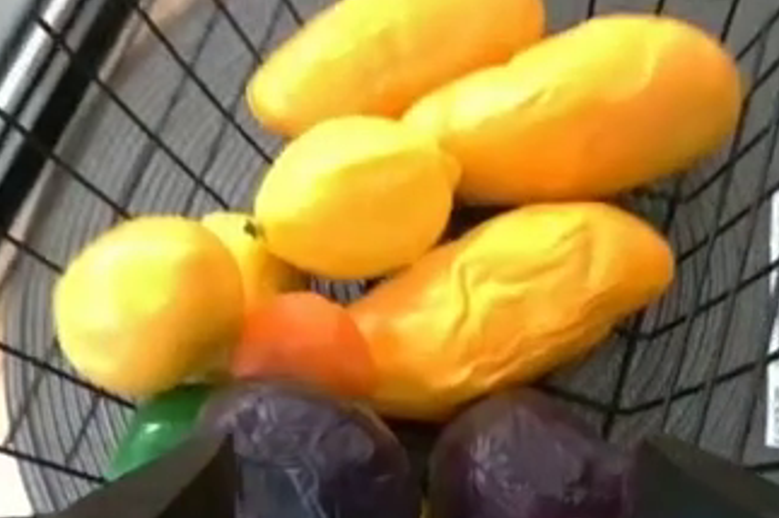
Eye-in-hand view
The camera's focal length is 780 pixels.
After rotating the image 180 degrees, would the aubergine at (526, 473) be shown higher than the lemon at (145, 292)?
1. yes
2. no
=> 1
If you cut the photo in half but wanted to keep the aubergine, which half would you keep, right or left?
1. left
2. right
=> 2
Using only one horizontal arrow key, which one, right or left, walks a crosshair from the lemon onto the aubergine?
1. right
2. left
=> 1
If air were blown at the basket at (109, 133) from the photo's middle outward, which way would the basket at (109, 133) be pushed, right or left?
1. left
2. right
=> 1
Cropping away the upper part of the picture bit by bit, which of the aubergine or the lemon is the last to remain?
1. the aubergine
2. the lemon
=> 1
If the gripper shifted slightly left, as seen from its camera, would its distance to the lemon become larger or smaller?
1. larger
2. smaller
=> 2
